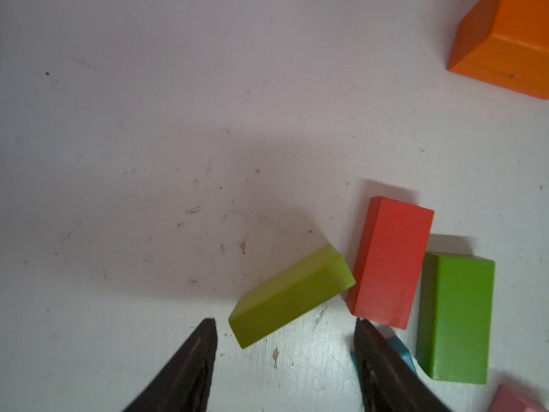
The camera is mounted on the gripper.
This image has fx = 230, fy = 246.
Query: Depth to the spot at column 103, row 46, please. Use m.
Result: approx. 0.140m
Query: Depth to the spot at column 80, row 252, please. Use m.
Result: approx. 0.141m
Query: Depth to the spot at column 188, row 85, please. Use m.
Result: approx. 0.137m
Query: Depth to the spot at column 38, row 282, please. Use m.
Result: approx. 0.143m
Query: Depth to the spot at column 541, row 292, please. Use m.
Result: approx. 0.126m
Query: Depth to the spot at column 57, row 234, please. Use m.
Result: approx. 0.142m
